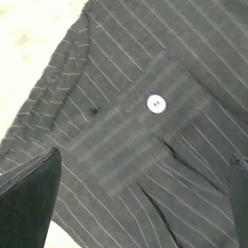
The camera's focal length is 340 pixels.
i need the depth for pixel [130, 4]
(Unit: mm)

237

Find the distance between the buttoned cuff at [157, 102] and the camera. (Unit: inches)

9.8

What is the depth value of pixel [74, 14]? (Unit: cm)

26.7

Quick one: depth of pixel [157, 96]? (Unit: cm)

24.7

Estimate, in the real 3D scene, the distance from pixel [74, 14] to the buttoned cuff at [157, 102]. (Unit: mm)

95

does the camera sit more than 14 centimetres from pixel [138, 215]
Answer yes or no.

yes

